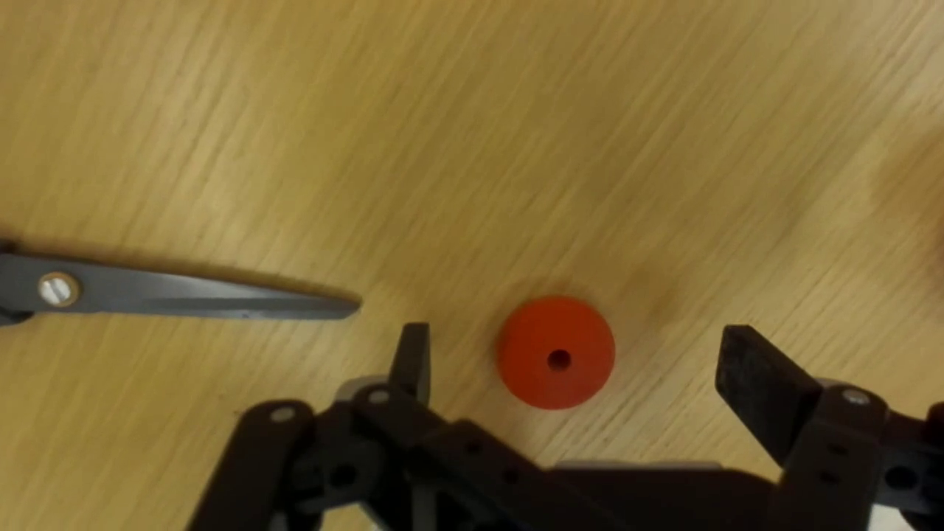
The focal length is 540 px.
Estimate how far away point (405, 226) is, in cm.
16.2
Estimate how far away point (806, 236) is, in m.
0.170
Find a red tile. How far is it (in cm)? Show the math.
Pixel: (555, 346)
Opposite edges: (495, 352), (615, 352)
Apparent size = 615 - 495 = 120 px
Actual size ≈ 3.7 cm
Depth = focal length × actual size / apparent size = 540 × 3.7 / 120 = 16.6 cm
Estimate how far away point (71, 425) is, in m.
0.176
